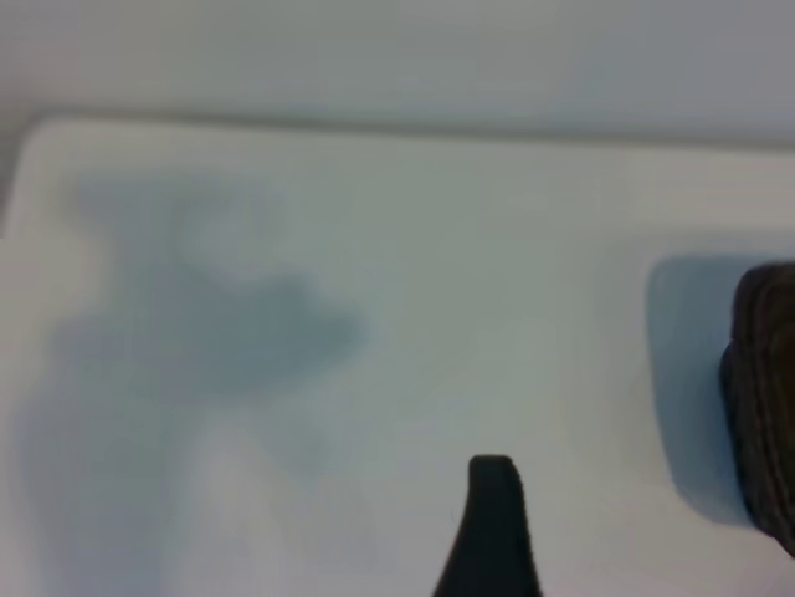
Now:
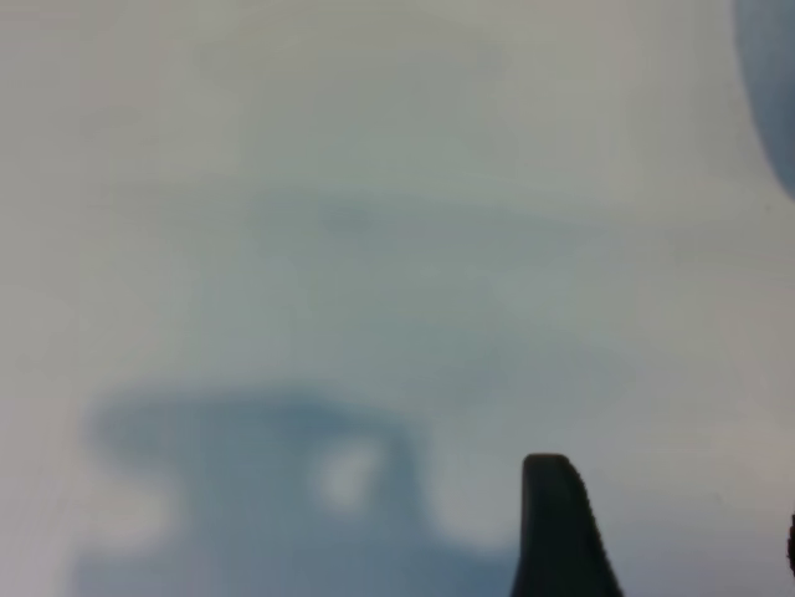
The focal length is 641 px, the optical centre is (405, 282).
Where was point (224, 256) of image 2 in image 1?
[242, 580]
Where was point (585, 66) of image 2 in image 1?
[528, 358]
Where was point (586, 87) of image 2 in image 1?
[528, 383]
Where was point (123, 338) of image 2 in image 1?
out of view
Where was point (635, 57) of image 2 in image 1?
[570, 346]
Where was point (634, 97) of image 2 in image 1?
[566, 392]
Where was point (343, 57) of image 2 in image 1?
[326, 360]
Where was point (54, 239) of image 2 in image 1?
[107, 572]
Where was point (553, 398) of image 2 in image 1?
out of view
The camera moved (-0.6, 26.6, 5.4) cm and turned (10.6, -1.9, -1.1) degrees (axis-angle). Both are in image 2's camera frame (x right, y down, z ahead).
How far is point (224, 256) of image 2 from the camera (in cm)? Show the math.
Match in image 1: (242, 580)
Lens distortion: small
Without the rotation = (242, 580) rotated by (-10.6, 1.9, 1.1) degrees = (240, 733)
Disparity in y = 733 - 256 = 477 px
Pixels from centre = 733 - 282 = 451 px
Depth = (focal length × move down - pixels from centre × move ahead) / disparity = (641 × 26.6 - 451 × 5.4) / 477 = (17050.6 - 2435.4) / 477 = 14615.2 / 477 = 30.6 cm
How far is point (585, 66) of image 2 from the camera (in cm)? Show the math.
Match in image 1: (528, 358)
Lens distortion: small
Without the rotation = (528, 358) rotated by (-10.6, 1.9, 1.1) degrees = (553, 486)
Disparity in y = 486 - 66 = 420 px
Pixels from centre = 486 - 282 = 204 px
Depth = (focal length × move down - pixels from centre × move ahead) / disparity = (641 × 26.6 - 204 × 5.4) / 420 = (17050.6 - 1101.6) / 420 = 15949 / 420 = 38.0 cm
